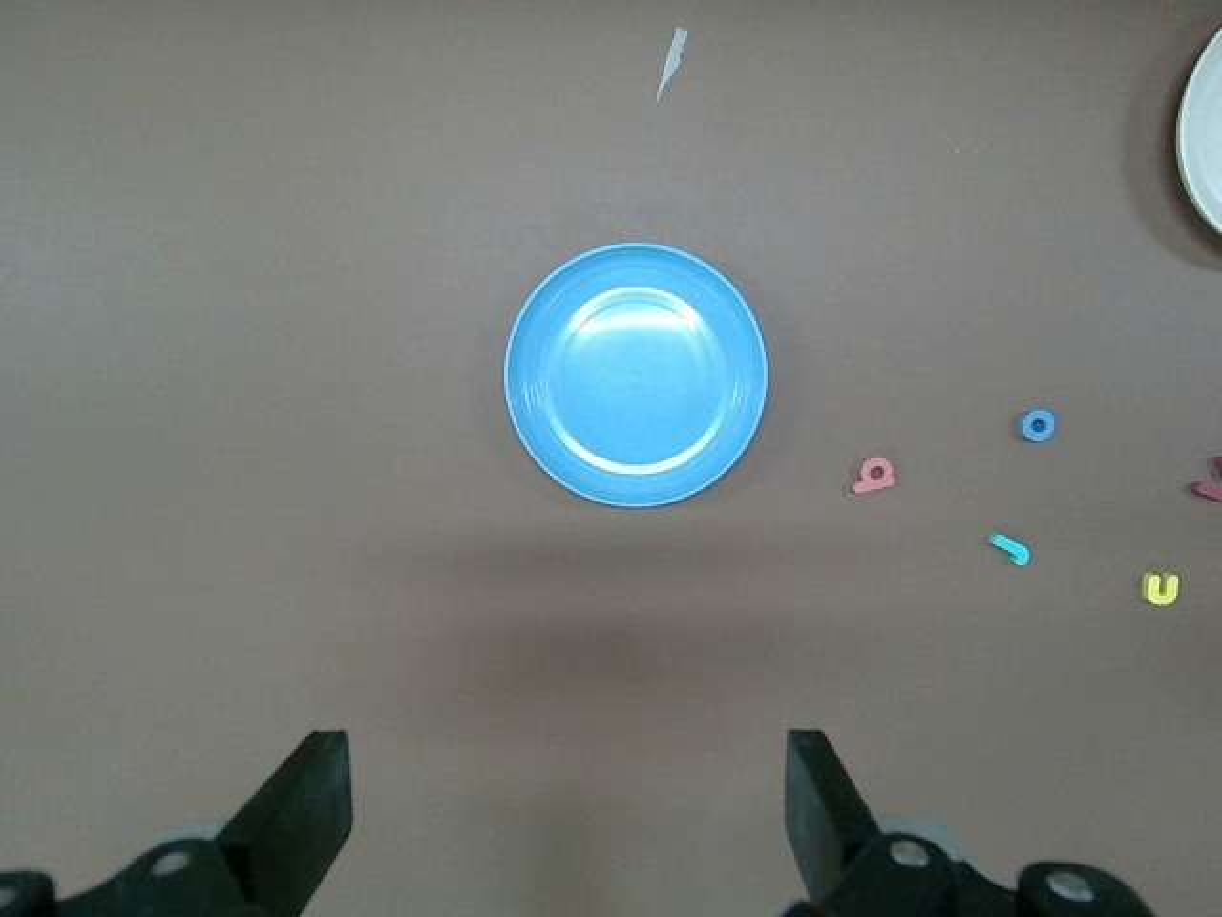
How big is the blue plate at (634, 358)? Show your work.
Physical size ≈ 19.8 cm
Edges: (635, 243), (635, 507)
Size in the image = 507 − 243 = 264 px
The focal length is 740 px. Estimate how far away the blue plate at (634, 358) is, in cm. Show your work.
Depth = focal length × physical size / size in the image = 740 × 19.8 / 264 = 55.5 cm
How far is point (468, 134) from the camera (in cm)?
55.8
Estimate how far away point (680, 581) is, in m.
0.598
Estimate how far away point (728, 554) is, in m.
0.595
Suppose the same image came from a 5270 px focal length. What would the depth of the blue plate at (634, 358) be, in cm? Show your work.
Depth = focal length × physical size / size in the image = 5270 × 19.8 / 264 = 395.2 cm
